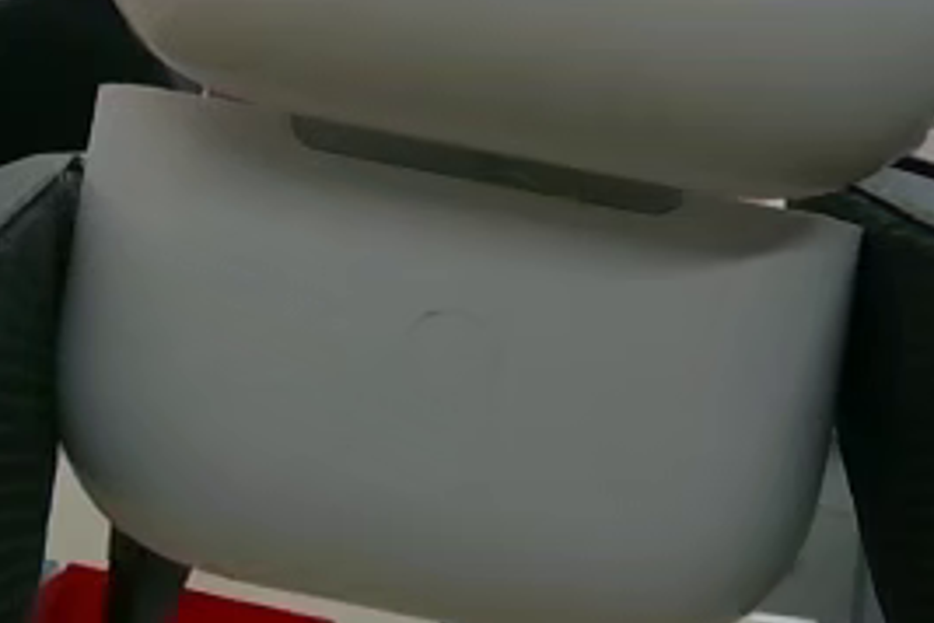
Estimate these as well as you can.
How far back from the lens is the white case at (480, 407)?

The depth is 84 mm.

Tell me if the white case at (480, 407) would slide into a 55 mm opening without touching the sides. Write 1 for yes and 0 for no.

1

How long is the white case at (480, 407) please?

48 mm.

